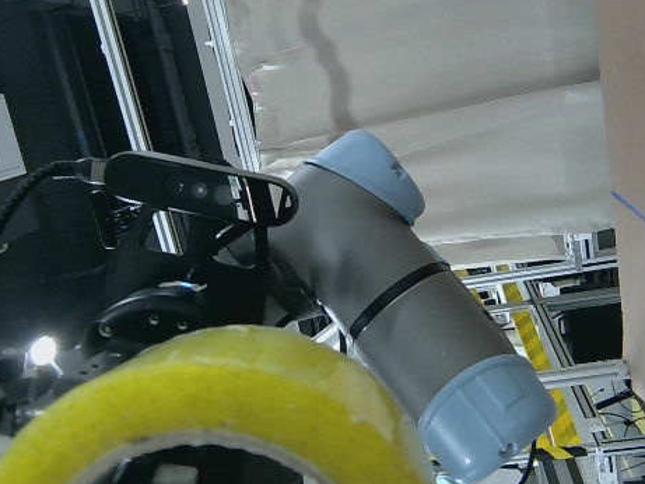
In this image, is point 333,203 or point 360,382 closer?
point 360,382

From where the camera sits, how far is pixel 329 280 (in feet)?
1.28

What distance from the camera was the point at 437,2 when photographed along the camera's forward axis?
170.4 cm

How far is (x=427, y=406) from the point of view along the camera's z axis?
0.37 m

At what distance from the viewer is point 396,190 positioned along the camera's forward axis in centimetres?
41.7

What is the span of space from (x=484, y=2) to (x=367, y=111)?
0.43 meters

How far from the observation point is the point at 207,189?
1.014ft

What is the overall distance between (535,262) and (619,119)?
880mm

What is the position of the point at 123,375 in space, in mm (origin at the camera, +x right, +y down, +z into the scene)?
(-37, 25, 124)

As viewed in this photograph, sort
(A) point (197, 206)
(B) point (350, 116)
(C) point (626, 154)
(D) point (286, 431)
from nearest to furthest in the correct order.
(D) point (286, 431)
(A) point (197, 206)
(C) point (626, 154)
(B) point (350, 116)

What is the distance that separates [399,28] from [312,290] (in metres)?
1.50

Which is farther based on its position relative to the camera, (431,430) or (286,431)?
(431,430)

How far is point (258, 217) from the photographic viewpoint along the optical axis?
32.2 cm

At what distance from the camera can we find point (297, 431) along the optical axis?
0.12 m

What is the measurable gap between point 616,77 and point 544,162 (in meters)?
0.65

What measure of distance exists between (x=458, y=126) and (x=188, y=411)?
1.74 meters

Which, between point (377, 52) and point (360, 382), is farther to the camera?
point (377, 52)

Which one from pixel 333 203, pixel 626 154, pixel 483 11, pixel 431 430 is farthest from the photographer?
pixel 483 11

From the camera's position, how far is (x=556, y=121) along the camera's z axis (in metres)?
1.70

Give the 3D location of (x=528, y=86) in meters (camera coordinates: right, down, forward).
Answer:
(0.555, -0.421, 1.710)

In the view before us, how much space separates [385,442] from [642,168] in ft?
3.49

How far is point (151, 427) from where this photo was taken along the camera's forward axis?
121mm

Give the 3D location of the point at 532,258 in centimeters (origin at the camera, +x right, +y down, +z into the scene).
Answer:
(63.4, 4.9, 192.6)
